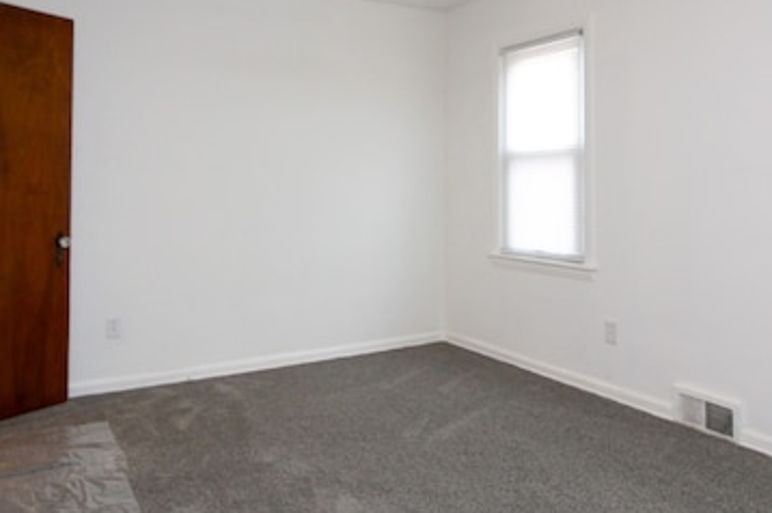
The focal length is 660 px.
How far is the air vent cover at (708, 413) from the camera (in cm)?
327.3
